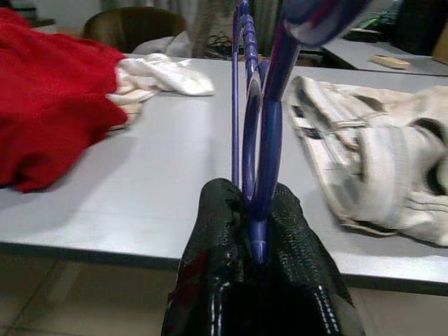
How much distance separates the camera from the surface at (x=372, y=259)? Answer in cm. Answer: 22.4
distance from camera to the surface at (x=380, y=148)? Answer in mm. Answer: 245
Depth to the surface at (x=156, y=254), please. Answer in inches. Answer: 8.6
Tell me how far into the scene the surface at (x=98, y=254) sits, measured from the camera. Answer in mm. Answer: 220
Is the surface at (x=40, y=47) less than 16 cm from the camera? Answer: No.
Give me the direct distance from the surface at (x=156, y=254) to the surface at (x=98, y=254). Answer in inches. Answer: 1.8
